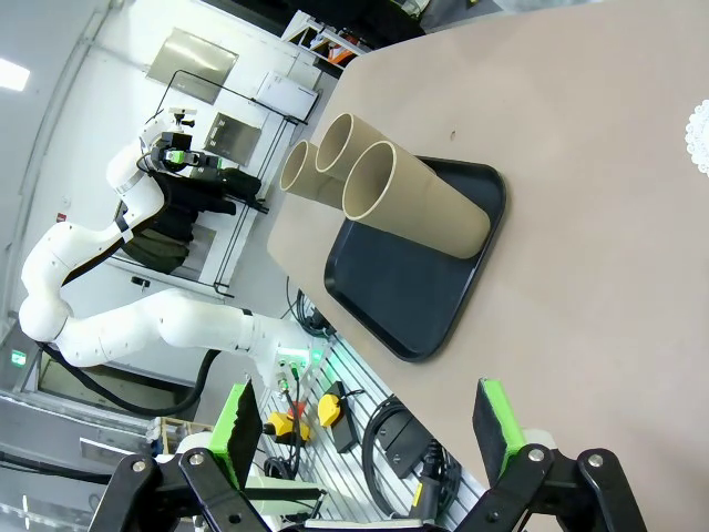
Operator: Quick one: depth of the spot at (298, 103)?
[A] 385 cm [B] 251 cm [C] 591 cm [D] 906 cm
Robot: A
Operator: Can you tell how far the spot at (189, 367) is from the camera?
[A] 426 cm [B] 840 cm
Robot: A
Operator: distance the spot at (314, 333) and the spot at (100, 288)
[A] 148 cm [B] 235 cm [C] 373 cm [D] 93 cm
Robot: C
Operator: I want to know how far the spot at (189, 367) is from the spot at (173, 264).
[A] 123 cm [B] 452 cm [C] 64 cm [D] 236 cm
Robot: A
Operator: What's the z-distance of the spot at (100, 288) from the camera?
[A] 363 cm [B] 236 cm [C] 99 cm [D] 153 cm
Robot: A
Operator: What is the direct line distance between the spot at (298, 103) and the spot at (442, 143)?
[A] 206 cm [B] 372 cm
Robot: B
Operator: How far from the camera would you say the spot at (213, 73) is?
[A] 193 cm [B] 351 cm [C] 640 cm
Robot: B
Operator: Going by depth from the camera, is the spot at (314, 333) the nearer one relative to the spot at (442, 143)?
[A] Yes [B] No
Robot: B
